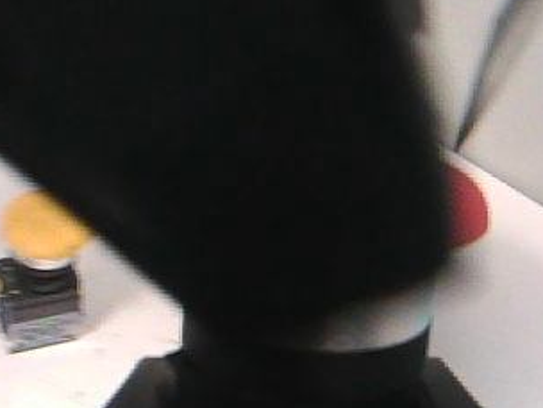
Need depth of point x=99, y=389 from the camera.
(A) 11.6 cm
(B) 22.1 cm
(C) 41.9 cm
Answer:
C
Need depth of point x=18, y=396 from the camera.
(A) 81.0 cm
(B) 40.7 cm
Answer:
B
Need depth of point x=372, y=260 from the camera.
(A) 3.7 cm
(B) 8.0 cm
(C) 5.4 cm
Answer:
B
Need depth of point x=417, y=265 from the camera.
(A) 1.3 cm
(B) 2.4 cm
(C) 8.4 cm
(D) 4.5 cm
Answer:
C
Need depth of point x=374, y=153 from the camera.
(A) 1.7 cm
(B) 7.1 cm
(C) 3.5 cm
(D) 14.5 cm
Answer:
B
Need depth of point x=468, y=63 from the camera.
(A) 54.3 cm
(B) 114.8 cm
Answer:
A
